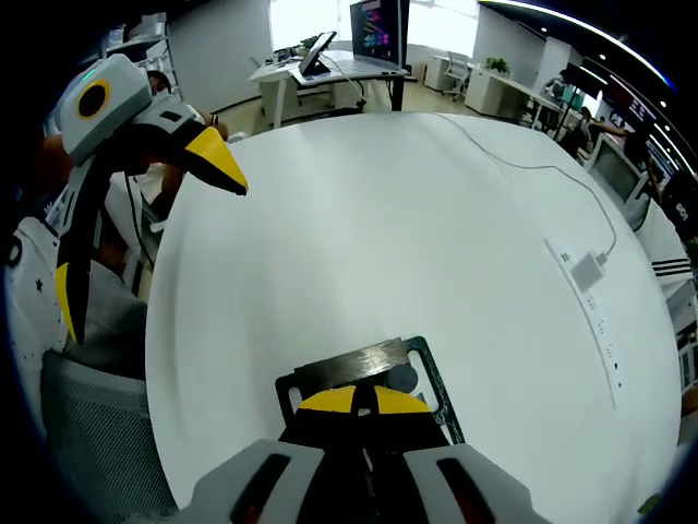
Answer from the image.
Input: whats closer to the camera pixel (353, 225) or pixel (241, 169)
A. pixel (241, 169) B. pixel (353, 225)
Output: B
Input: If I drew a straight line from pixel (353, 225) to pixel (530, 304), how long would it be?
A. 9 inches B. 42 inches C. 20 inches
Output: A
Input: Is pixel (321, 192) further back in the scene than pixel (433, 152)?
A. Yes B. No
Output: B
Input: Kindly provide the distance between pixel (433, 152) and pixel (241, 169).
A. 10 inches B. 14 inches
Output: B
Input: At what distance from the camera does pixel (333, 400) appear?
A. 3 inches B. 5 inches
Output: A
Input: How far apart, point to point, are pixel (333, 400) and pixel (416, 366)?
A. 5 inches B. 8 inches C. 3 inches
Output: A
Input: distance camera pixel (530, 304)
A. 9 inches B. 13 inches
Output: A
